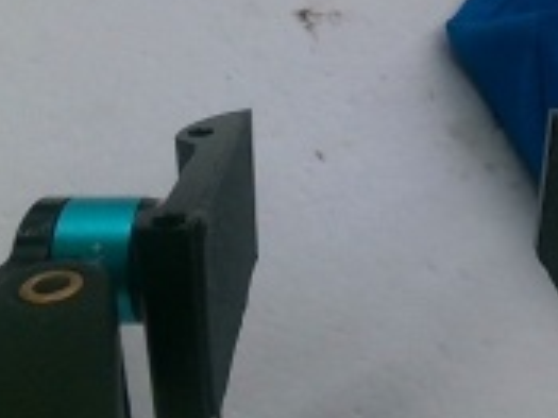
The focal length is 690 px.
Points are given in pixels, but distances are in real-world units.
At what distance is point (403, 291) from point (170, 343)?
0.073 m

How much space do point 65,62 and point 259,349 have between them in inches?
3.03

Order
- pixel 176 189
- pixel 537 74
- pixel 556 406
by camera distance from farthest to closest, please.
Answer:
pixel 537 74
pixel 556 406
pixel 176 189

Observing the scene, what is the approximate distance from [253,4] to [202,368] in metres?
0.119

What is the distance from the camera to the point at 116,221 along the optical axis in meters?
0.084

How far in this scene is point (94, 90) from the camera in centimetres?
15.3

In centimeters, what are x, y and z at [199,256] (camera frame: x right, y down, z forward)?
(-0.9, 0.5, 7.8)

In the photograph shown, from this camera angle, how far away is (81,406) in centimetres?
5.7

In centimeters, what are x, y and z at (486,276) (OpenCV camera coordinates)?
(4.6, 1.5, 15.0)

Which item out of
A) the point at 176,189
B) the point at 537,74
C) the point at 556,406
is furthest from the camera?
the point at 537,74

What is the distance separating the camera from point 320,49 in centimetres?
17.5

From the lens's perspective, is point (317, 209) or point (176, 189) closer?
point (176, 189)

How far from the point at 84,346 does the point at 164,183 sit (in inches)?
3.27

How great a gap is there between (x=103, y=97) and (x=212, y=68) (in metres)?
0.026

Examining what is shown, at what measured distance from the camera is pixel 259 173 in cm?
15.1

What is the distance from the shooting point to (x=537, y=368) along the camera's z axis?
0.464 ft

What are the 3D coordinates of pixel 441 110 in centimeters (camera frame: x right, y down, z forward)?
(4.2, -2.5, 17.3)

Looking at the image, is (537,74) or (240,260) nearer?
(240,260)

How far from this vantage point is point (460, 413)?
133 mm

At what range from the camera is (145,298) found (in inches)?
3.18

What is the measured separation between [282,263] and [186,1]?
2.94 inches

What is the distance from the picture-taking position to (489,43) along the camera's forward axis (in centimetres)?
17.2

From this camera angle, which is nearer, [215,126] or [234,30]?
[215,126]
